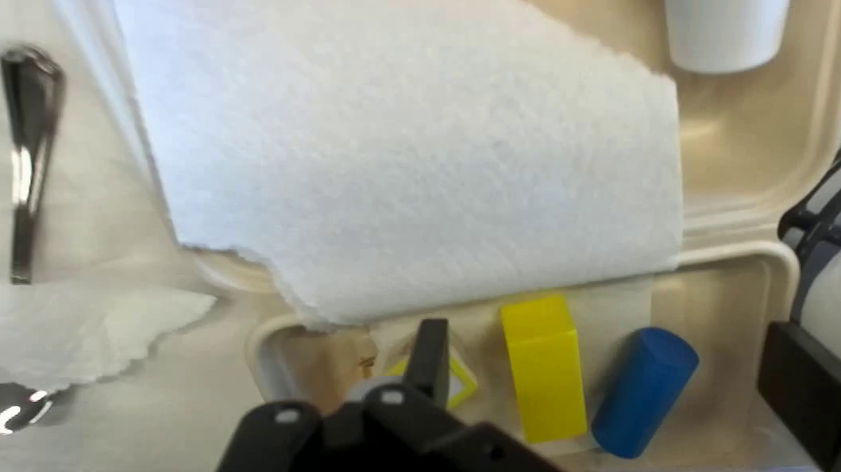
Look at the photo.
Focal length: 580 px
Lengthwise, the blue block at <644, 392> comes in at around 6.6 centimetres.
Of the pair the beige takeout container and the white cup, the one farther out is the beige takeout container.
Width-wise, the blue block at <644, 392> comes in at 3.4 centimetres.
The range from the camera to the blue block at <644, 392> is 26.3 centimetres.
